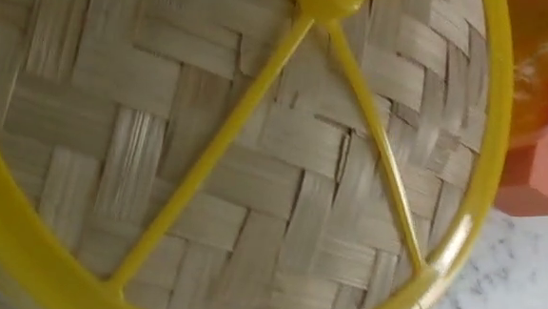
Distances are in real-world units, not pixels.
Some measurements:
Prompt: Could you work out the distance between the spot at (x=175, y=174) and the spot at (x=283, y=146)?
Response: My estimate is 3.5 cm.

Prompt: Estimate the distance from the camera to the spot at (x=283, y=146).
Response: 24.3 cm from the camera.

Prompt: how far is the spot at (x=78, y=84) from the spot at (x=149, y=300) in real life
Response: It comes to 5.8 cm.

Prompt: Find the distance between the spot at (x=423, y=151) and the camera.
Response: Close to 27.3 cm.

Prompt: Is the spot at (x=149, y=300) out past 10 cm from the camera? (Y/N)
Response: Y

Prompt: Range to the spot at (x=313, y=188)?
Response: The spot at (x=313, y=188) sits about 24.7 cm away.

Prompt: Tell me if the spot at (x=14, y=304) is nearer to the camera than 10 cm. (Y/N)
Response: N

Prompt: From this vantage point, how far off is the spot at (x=78, y=84)?
Response: The spot at (x=78, y=84) sits about 21.2 cm away.

